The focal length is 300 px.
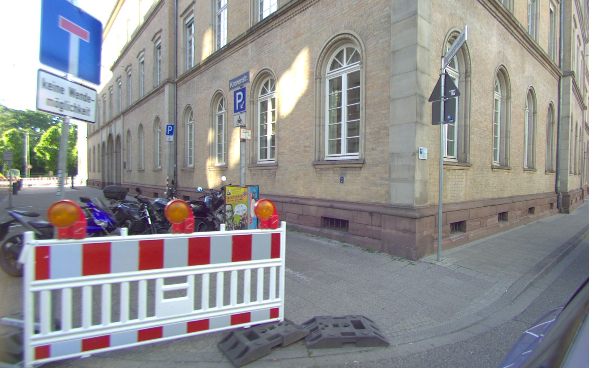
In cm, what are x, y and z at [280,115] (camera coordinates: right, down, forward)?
(-28, -179, 869)

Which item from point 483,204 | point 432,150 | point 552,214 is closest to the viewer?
point 432,150

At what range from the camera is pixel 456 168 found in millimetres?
6791

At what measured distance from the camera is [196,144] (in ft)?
43.2

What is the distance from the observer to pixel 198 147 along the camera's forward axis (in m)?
13.0

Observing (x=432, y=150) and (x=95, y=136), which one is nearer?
(x=432, y=150)

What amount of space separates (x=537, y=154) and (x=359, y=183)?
8.74 metres

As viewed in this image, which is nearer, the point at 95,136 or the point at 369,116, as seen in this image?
the point at 369,116

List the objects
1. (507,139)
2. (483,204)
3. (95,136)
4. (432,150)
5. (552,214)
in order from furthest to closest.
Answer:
(95,136), (552,214), (507,139), (483,204), (432,150)

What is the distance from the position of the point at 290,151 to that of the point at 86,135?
125 ft

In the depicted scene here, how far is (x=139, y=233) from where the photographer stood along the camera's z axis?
577cm

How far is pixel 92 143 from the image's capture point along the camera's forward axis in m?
34.2

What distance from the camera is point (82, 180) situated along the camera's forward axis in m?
44.2

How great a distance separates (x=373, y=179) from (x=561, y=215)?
1071 centimetres

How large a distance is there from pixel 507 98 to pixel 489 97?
1794 millimetres

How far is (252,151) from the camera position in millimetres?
9888

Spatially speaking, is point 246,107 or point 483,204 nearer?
point 246,107

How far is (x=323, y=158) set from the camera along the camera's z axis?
299 inches

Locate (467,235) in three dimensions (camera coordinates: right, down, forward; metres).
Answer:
(3.96, 1.20, 6.83)

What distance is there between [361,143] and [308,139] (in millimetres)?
1721

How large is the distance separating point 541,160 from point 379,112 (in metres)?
9.19

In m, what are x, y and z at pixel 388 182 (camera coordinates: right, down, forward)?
(1.95, 0.04, 6.03)

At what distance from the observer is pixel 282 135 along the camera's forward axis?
339 inches
